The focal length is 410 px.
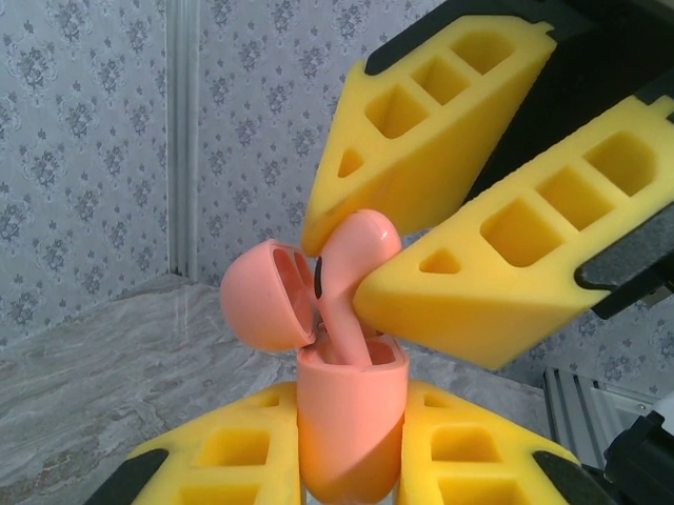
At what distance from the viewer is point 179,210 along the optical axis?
84.4 cm

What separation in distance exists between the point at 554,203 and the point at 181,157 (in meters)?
0.832

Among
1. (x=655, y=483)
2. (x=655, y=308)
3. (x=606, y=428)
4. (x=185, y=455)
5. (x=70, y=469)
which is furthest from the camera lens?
(x=655, y=308)

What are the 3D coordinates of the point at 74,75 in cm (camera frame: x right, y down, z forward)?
(-36.9, -25.2, 57.9)

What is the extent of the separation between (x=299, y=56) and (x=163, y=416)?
1.918 feet

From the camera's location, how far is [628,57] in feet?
0.251

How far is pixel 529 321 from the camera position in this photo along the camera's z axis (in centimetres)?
6.1

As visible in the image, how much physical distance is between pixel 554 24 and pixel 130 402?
557mm

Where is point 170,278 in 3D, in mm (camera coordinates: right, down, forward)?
(-326, 51, 815)

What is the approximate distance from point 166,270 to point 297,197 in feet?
1.102

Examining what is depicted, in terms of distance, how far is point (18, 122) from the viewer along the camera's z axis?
524 millimetres

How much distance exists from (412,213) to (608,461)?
36.2 centimetres

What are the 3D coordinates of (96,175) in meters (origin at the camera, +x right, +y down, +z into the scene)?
(-0.381, -0.124, 0.655)

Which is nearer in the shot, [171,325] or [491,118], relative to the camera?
[491,118]

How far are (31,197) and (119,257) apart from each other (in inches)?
7.88

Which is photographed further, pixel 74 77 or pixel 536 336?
pixel 74 77

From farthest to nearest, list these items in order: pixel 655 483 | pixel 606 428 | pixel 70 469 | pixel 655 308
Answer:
pixel 655 308
pixel 606 428
pixel 70 469
pixel 655 483

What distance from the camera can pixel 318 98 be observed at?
2.325 ft

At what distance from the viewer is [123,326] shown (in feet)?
2.101

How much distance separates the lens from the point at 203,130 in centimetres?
80.0

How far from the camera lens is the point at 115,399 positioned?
0.497 metres

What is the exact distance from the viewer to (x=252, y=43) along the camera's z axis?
28.19 inches

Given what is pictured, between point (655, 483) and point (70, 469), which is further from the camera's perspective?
point (70, 469)
